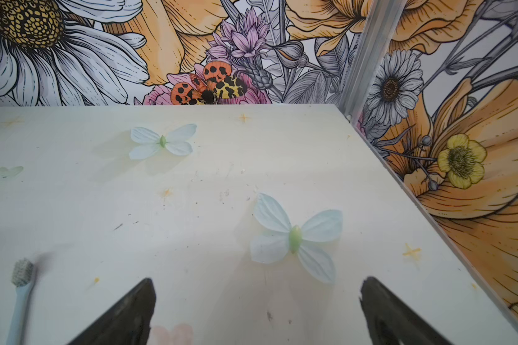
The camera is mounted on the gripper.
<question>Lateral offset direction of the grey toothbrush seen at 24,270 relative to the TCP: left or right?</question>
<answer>left</answer>
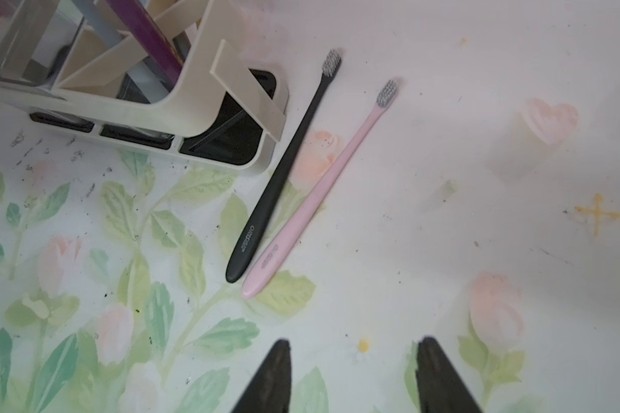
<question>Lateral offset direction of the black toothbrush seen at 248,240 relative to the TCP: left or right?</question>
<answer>left</answer>
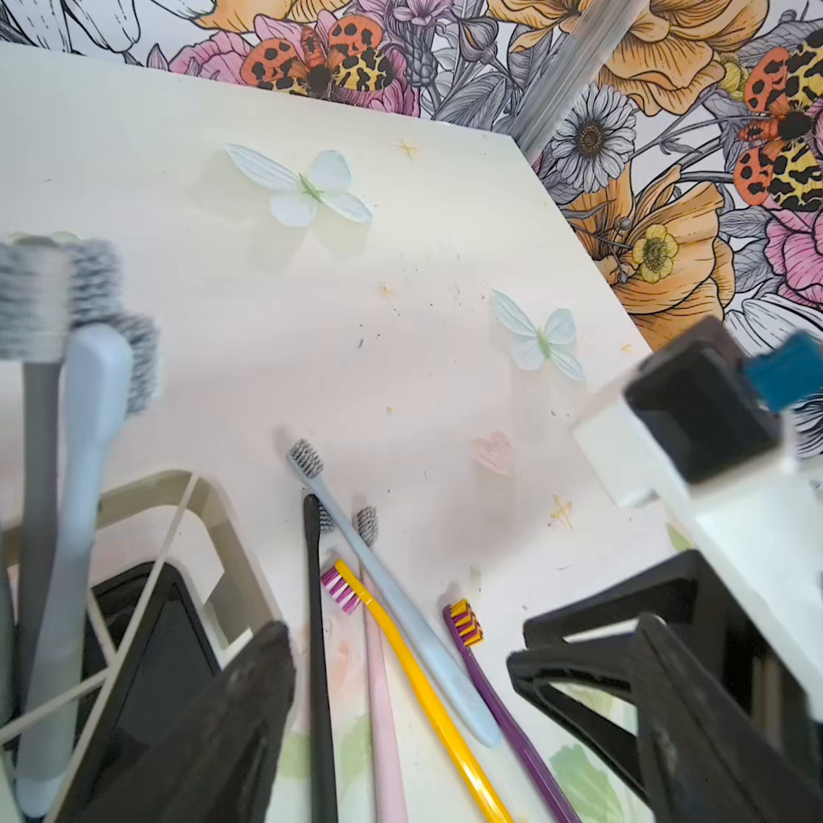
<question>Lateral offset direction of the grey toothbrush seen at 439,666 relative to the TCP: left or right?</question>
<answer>left</answer>
